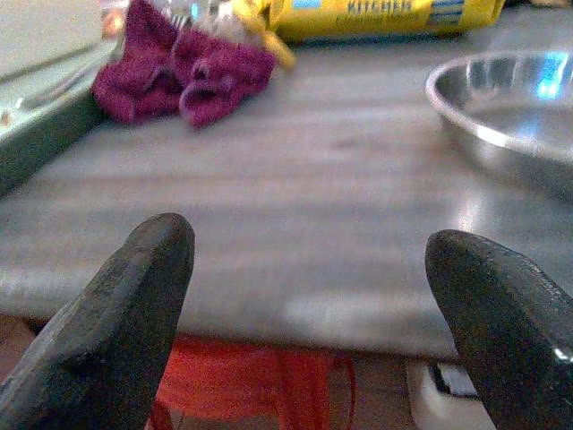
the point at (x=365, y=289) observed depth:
0.129 metres
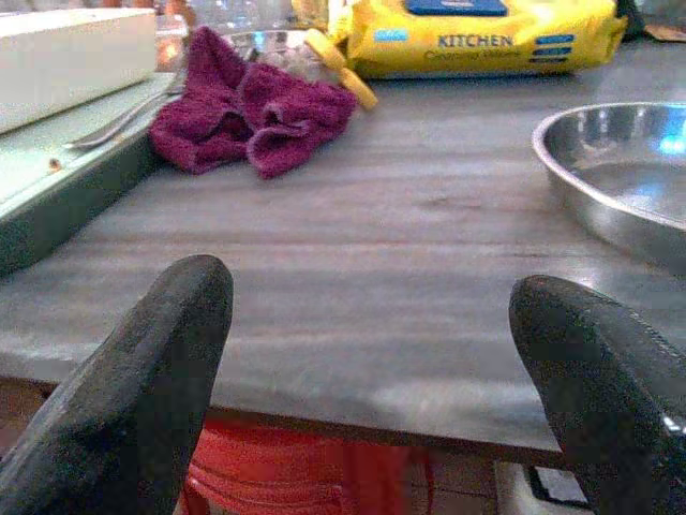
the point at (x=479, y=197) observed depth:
0.228 metres
